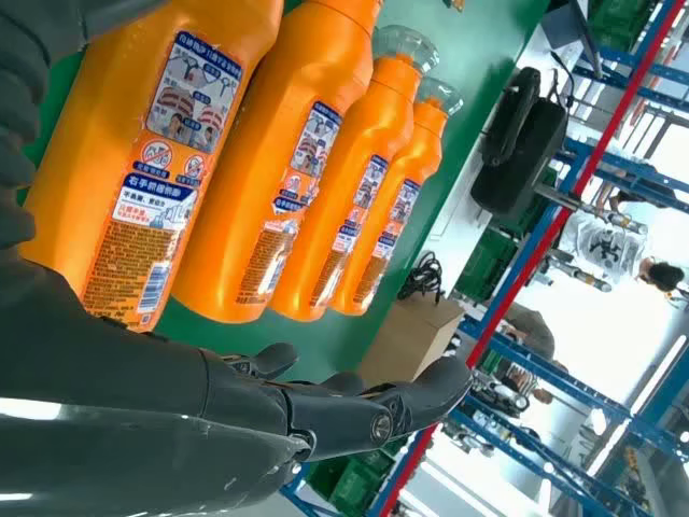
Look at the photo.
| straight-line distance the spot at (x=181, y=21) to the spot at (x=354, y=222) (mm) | 260 |
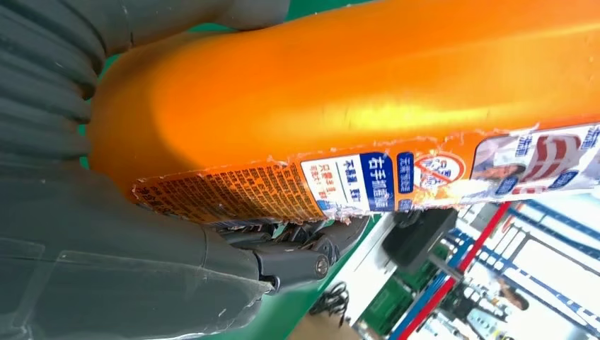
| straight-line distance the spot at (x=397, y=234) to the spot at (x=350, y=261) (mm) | 178 |
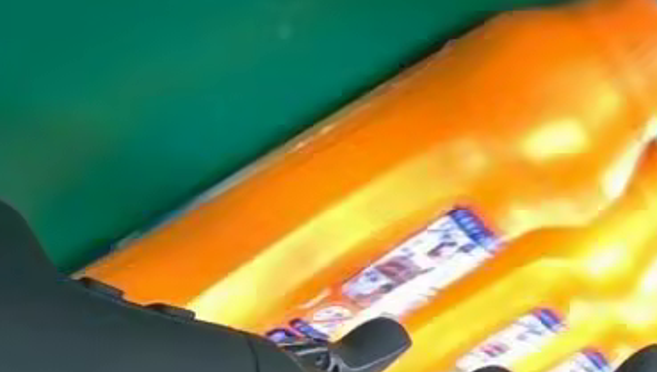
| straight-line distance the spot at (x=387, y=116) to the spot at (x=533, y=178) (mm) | 50 |
